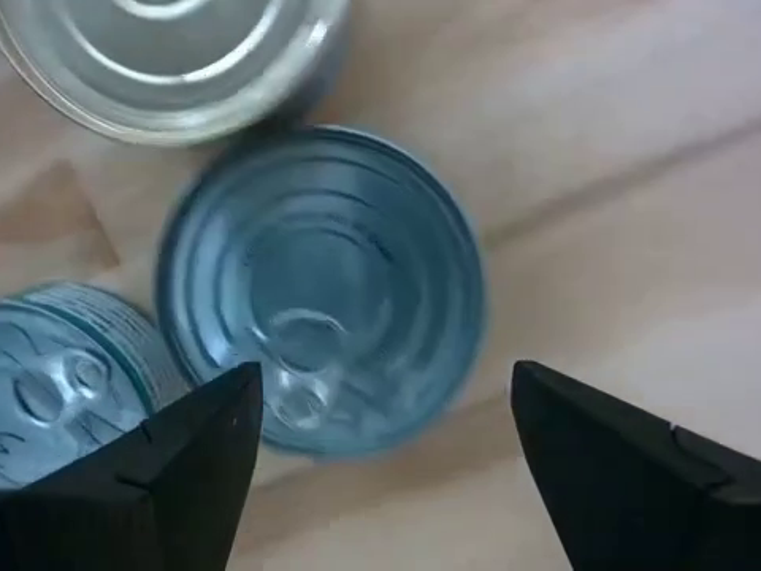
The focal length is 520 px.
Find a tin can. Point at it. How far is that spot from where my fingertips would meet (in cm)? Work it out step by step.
Where the fingertips would meet: pixel (391, 380), depth ≈ 11.0 cm
Tin can: pixel (172, 70), depth ≈ 11.5 cm
Ahead = object depth - fingertip depth = 11.5 - 11.0 = 0.5 cm
Right of the fingertips ≈ -4.9 cm
Down from the fingertips ≈ -6.9 cm
Total distance = √(ahead² + right² + down²) = √(0.5² + (-4.9)² + (-6.9)²) = 8.5 cm
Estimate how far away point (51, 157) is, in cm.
16.5
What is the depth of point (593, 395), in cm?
8.6
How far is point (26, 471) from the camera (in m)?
0.150
